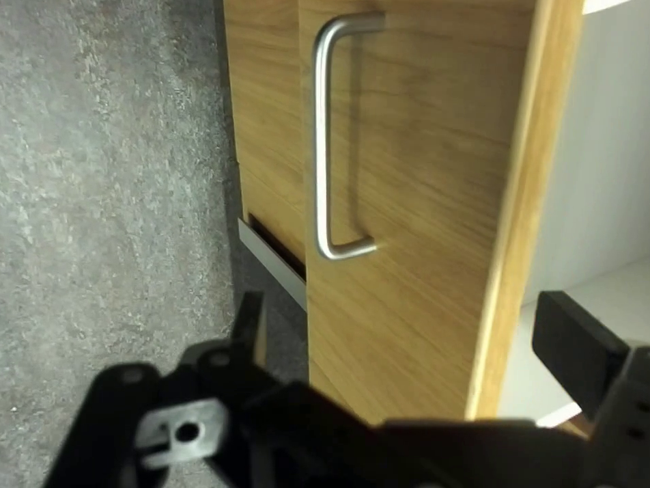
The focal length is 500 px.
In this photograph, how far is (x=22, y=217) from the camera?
86.7cm

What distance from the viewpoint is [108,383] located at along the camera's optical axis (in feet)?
0.34

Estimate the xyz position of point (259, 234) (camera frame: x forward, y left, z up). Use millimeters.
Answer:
(895, 118, 18)

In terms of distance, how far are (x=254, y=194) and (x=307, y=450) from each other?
81.7 cm

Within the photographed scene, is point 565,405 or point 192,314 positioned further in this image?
point 192,314

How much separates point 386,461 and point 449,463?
17 mm

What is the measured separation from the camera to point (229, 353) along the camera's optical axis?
0.383ft

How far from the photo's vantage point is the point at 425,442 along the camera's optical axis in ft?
0.30

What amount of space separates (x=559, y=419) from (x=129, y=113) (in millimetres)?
831

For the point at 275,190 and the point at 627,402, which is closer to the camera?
the point at 627,402

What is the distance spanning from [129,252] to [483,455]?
100.0 centimetres

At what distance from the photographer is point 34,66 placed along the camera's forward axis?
78.7 cm

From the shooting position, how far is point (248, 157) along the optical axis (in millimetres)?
857

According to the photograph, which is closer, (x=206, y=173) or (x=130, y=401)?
(x=130, y=401)

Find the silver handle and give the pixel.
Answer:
(322, 148)

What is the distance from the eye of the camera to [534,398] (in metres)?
0.34

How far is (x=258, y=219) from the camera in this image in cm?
88.6

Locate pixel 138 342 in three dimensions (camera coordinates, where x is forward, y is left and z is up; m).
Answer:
(1.089, 0.413, -0.218)
